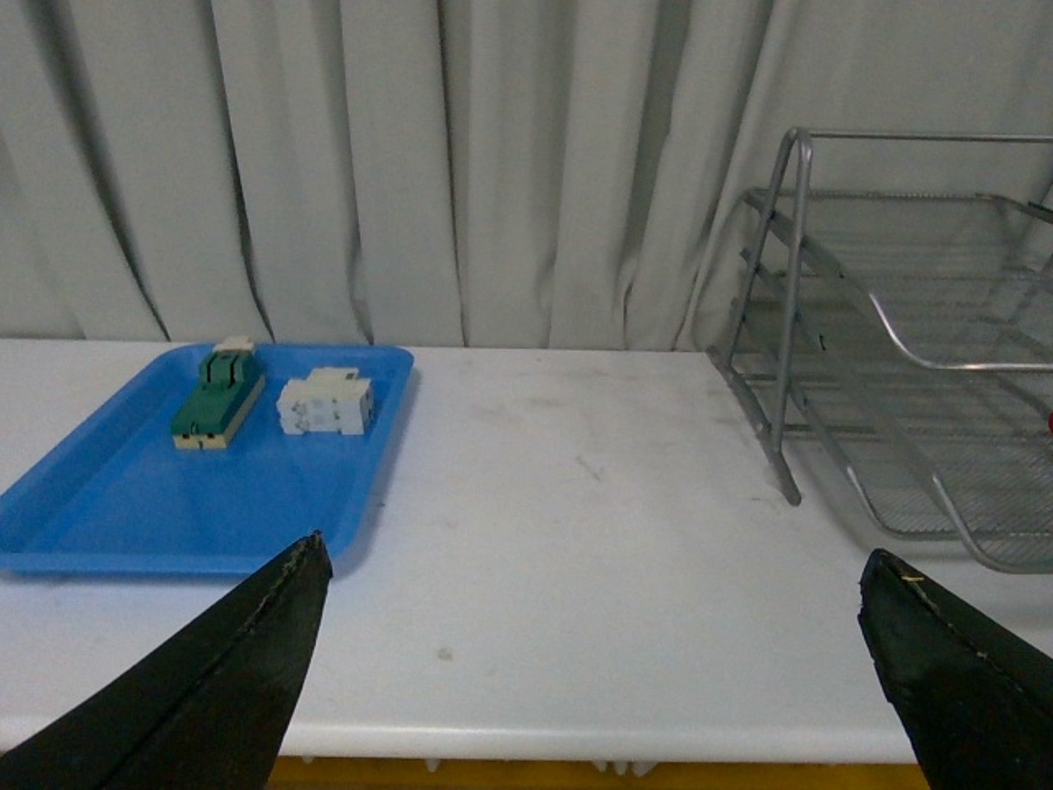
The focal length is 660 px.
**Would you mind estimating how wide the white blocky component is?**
approx. 83mm

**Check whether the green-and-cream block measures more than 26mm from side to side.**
yes

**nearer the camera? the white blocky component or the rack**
the rack

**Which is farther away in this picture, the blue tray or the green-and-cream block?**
the green-and-cream block

